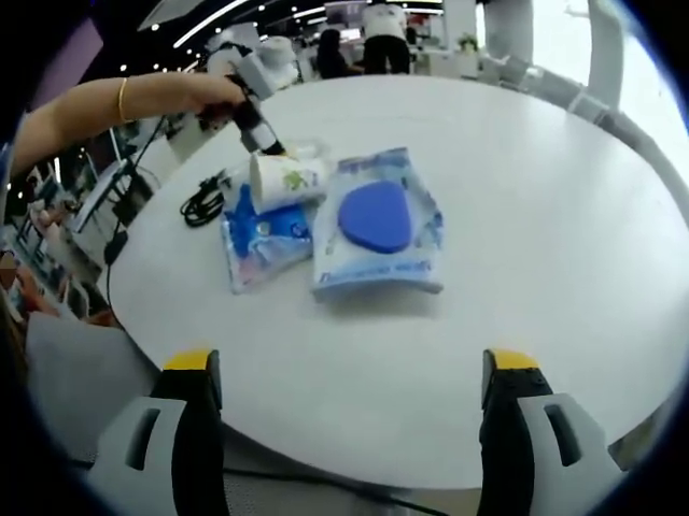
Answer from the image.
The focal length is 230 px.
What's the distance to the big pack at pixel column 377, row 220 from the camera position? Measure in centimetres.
I'd estimate 22.4 cm.
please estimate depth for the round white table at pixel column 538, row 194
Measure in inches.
I'd say 9.3 in.
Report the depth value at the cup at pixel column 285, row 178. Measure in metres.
Roughly 0.225 m from the viewpoint.
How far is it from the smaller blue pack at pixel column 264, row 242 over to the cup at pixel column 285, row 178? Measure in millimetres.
Roughly 73 mm in a straight line.
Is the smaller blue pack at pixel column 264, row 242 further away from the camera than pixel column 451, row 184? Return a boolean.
false
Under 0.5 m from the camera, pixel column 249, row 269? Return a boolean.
true
